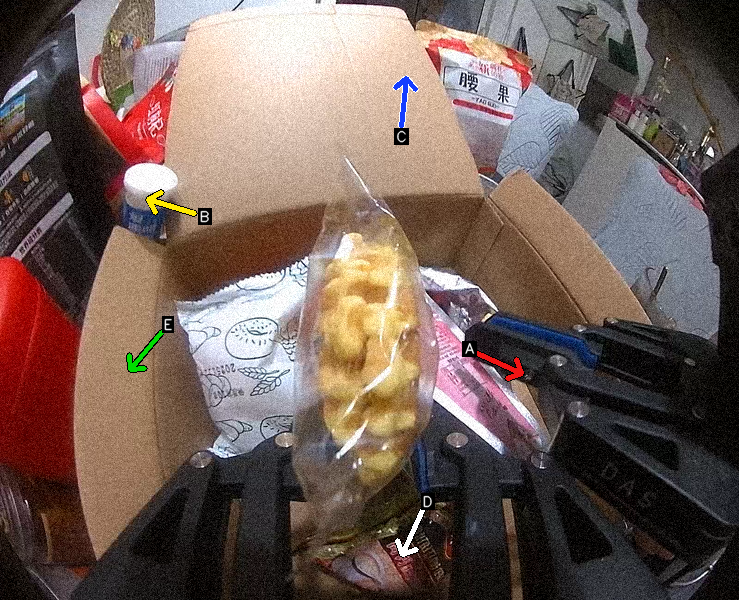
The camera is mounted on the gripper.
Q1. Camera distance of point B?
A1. 10.7 centimetres

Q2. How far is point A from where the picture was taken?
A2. 9.7 centimetres

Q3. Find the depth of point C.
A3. 17.8 centimetres

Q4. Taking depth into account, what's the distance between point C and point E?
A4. 27.3 centimetres

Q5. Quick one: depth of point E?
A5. 8.4 centimetres

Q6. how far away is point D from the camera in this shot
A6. 9.4 centimetres

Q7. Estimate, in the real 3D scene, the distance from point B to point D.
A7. 21.6 centimetres

